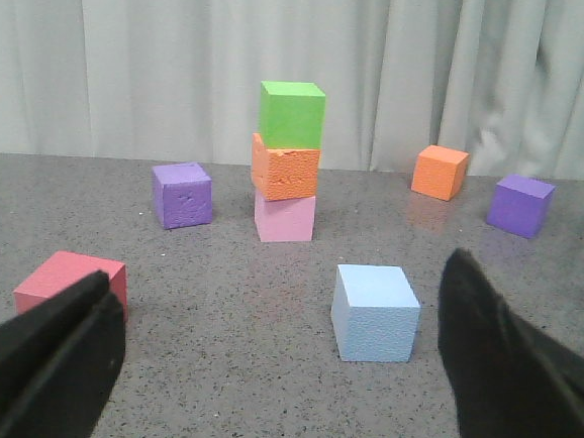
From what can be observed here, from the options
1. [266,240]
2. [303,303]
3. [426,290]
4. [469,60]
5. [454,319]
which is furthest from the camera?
[469,60]

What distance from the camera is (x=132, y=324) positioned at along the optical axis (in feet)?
1.469

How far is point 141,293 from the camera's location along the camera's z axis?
48.8 cm

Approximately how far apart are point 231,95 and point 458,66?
34.7 cm

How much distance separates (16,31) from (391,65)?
21.11 inches

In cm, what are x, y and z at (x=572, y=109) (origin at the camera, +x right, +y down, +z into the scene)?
(45.8, -17.9, 80.9)

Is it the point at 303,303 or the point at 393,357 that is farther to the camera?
the point at 303,303

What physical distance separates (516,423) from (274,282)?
446mm

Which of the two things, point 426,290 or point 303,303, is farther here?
point 426,290

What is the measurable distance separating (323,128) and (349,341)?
0.444m

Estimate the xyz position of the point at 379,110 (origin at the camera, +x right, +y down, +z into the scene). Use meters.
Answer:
(0.136, -0.169, 0.767)

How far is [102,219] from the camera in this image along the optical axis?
1.998 feet

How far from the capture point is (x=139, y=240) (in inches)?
22.51

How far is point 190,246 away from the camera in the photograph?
1.868 ft

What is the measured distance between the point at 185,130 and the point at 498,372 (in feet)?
2.428

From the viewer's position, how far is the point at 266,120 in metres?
0.533

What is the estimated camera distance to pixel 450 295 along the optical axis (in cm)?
10.0

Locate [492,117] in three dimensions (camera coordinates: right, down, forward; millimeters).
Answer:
(329, -167, 810)

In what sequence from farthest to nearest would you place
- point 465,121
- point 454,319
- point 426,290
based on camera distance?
point 465,121 > point 426,290 > point 454,319

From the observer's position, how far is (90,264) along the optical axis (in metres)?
0.416

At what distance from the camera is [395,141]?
79.6cm

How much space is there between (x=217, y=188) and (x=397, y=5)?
36.3 cm

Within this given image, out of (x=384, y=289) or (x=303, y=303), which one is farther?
(x=303, y=303)
